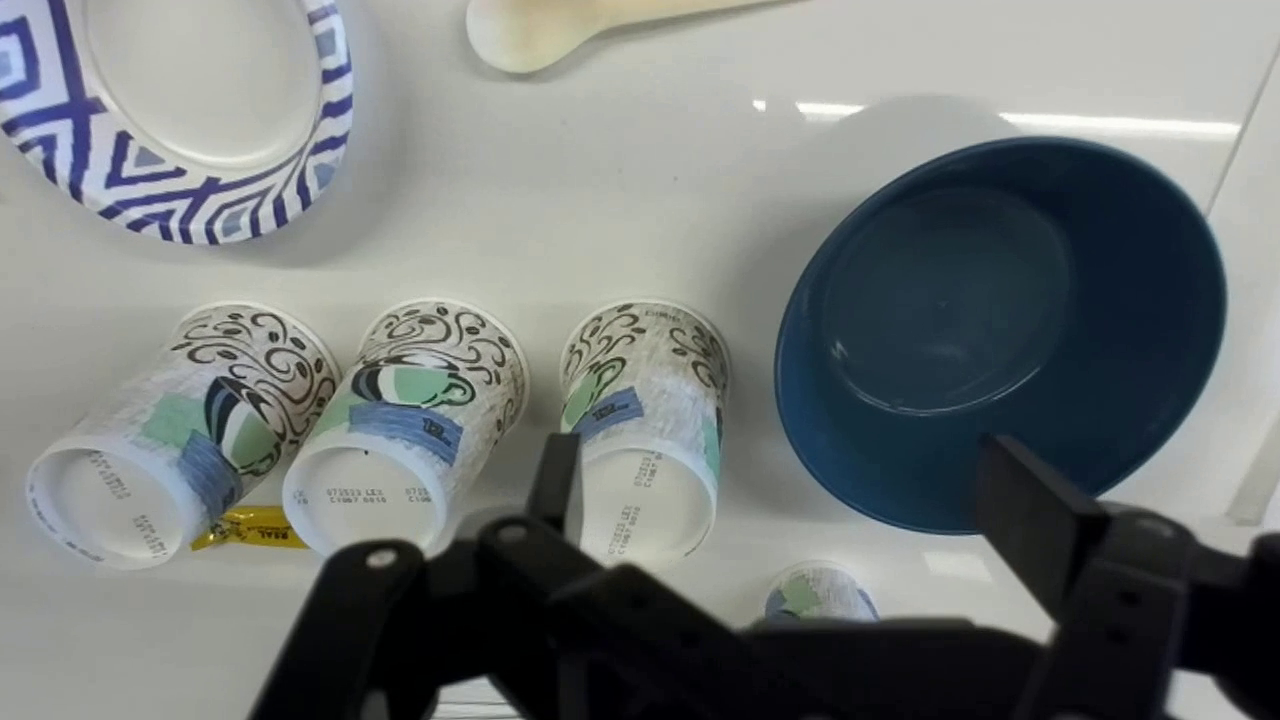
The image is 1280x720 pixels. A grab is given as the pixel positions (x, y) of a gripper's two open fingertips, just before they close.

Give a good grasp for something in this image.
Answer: [[312, 389], [473, 509]]

